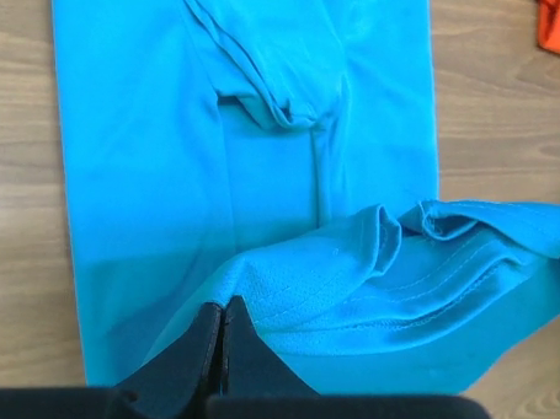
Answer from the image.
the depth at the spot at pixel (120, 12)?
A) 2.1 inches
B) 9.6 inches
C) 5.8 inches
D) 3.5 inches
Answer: B
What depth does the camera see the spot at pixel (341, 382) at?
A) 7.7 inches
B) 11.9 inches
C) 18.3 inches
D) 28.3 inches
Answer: A
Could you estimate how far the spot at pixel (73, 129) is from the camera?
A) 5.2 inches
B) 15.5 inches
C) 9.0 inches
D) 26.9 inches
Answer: C
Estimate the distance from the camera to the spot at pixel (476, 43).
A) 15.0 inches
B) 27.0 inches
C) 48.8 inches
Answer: A
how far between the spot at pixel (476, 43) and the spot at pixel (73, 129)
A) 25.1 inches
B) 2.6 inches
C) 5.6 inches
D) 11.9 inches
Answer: D
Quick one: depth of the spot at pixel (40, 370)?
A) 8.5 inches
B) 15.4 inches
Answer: A
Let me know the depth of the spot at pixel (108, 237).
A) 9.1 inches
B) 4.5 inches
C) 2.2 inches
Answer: A
